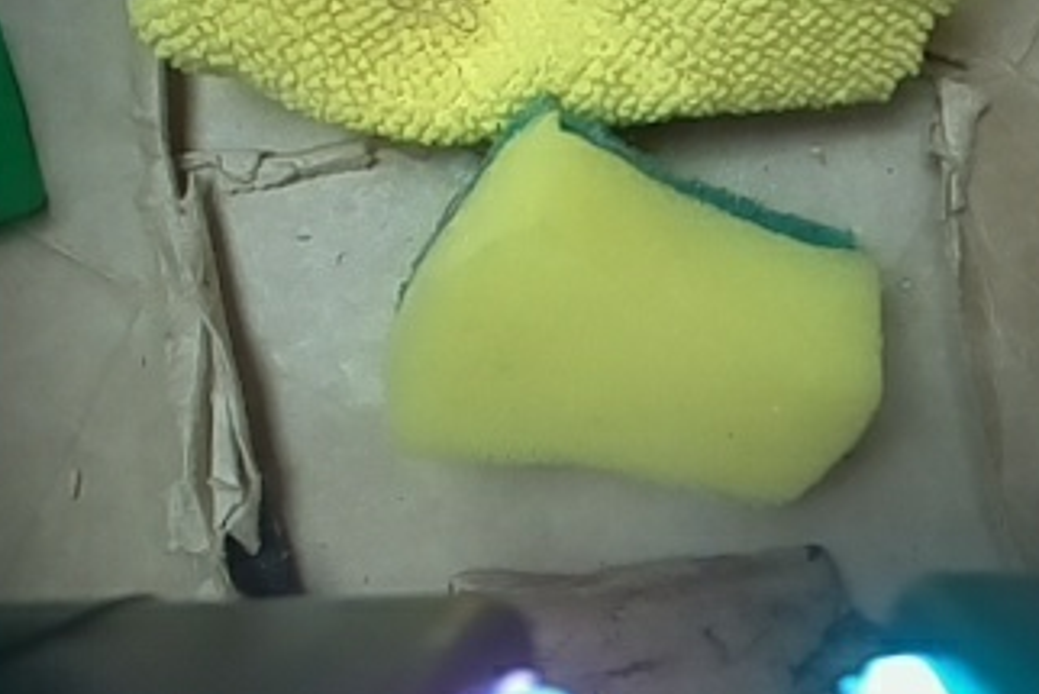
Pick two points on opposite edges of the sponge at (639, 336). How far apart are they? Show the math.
Physical size ≈ 3.7 cm
Endpoints: (621, 468), (663, 174)
Apparent size = √((663 - 621)² + (468 - 174)²) = 297 px
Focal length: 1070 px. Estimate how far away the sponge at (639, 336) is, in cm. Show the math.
Depth = focal length × physical size / apparent size = 1070 × 3.7 / 297 = 13.3 cm
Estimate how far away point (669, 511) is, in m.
0.155
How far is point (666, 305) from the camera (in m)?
0.125
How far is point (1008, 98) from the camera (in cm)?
14.8
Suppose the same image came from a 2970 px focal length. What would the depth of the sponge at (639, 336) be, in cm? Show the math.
Depth = focal length × physical size / apparent size = 2970 × 3.7 / 297 = 37.0 cm
